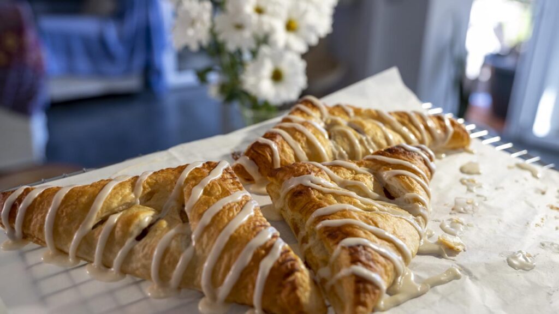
Question: What's the range from the camera to the white daisy at pixel x=275, y=76 (cm)? No need to be exact.
Answer: 60 cm.

Question: What's the camera's distance to pixel x=457, y=170 (cm)? No need to be exact.
Answer: 58 cm.

Question: What is the distance between pixel x=519, y=209 and the white daisy at pixel x=275, y=76, measured point to point (cm)? No need to be exact.
Answer: 24 cm.

